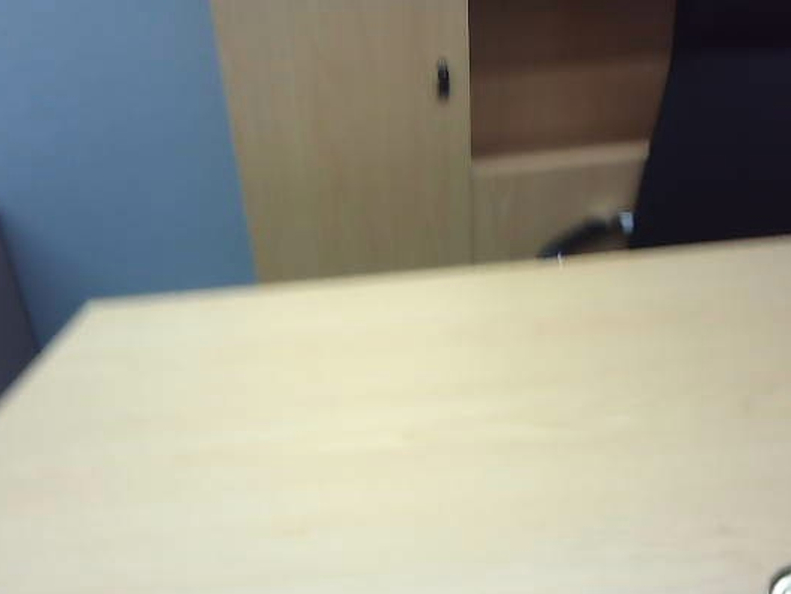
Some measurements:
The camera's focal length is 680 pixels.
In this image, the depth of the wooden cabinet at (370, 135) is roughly 148 centimetres.
